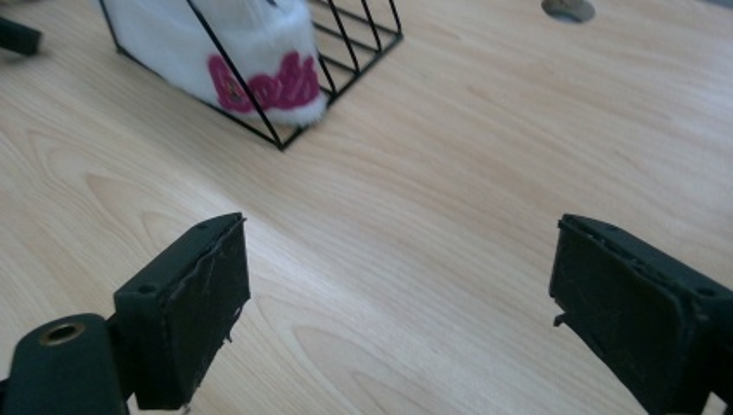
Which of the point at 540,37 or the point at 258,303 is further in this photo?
the point at 540,37

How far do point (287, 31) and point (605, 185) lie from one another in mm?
227

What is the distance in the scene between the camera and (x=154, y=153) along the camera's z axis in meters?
0.264

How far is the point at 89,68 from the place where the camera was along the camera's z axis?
0.312 m

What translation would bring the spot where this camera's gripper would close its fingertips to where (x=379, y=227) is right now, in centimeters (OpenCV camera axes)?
(0.0, 0.6, 12.1)

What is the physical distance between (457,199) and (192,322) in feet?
0.656

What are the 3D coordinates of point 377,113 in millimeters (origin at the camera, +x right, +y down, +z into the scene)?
(9, -71, 285)

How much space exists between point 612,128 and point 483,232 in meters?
0.140

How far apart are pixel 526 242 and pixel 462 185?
0.177 ft

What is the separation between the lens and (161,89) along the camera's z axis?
0.981 ft

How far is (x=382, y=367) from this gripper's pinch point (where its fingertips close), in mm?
108

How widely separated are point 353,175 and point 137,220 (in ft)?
0.459

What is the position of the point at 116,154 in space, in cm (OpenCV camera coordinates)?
(-17.6, -3.7, 26.4)

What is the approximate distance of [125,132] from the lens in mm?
275

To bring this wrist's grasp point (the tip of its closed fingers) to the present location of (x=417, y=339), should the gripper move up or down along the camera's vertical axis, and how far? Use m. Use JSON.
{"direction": "down", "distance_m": 0.063}

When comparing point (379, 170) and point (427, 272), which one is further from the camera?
point (379, 170)

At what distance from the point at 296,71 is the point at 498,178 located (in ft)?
0.495

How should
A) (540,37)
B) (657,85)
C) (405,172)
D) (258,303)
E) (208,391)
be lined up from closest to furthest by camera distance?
1. (208,391)
2. (258,303)
3. (405,172)
4. (657,85)
5. (540,37)

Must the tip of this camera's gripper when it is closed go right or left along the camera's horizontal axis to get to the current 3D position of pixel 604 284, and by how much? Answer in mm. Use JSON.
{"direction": "right", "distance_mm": 39}

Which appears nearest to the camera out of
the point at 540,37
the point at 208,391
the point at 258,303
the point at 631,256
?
the point at 631,256

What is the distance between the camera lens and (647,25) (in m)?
0.342

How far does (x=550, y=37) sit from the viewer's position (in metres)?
0.334

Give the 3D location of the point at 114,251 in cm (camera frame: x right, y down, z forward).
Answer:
(-15.1, 2.7, 22.4)

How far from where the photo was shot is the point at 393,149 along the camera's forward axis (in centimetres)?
26.6

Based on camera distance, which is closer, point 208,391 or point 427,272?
point 208,391

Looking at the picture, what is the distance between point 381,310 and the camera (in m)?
0.206

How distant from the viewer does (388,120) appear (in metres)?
0.281
